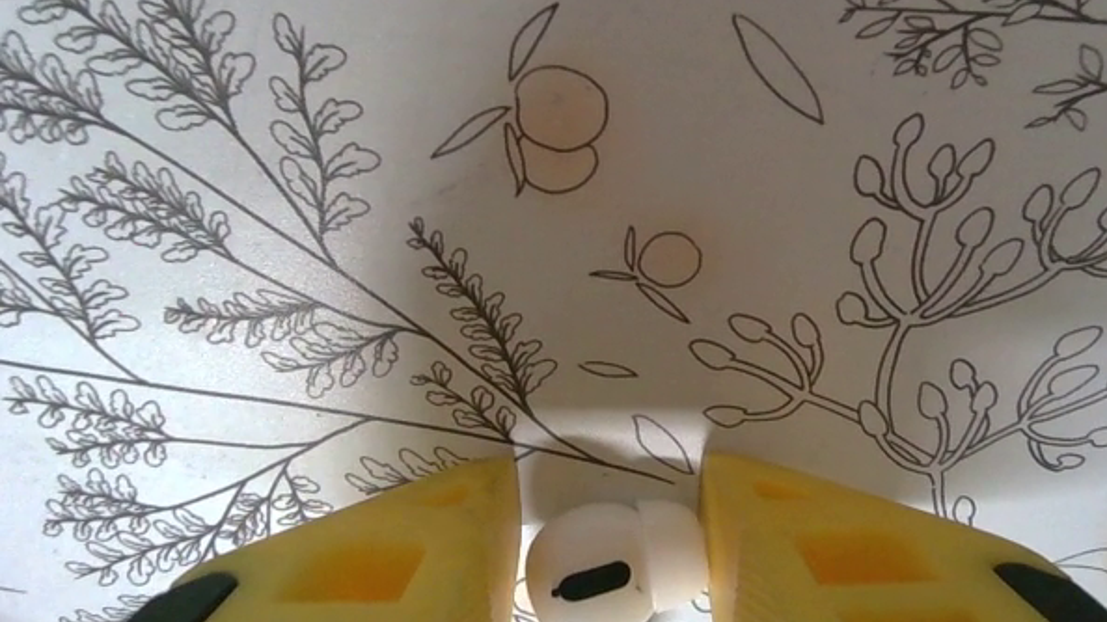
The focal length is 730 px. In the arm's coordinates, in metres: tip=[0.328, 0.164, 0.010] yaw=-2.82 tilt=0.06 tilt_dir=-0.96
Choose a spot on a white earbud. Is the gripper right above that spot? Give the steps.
White earbud: at (601, 576)
Going straight down, the gripper lands at: (611, 488)
Error right in the picture ≈ -0.001 m
Error up in the picture ≈ -0.005 m
Picture right, in the arm's axes = (cos(yaw), sin(yaw)) = (cos(-2.82), sin(-2.82)) = (-0.949, -0.316)
Picture up, in the arm's axes = (-sin(yaw), cos(yaw)) = (0.316, -0.949)
Move = error right × picture right + error up × picture up = -0.001 × (-0.949, -0.316) + (-0.005) × (0.316, -0.949) = (-0.001, 0.005) m
Goal = tip + move = (0.328, 0.164) + (-0.001, 0.005) = (0.327, 0.169) m
Distance to move = √((-0.001)² + 0.005²) = 0.005 m
Lined up (within 0.02 m)? 0.005 < 0.02, so yes
